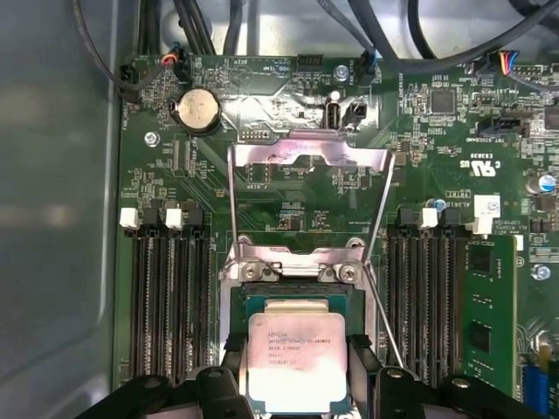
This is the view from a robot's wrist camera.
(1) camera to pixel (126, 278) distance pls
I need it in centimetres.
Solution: 16.9 cm.
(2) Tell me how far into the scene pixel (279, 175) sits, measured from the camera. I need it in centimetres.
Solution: 17.3 cm.
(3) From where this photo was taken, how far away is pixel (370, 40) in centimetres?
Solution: 14.6 cm.
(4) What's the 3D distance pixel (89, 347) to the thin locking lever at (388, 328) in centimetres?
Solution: 13.8 cm.
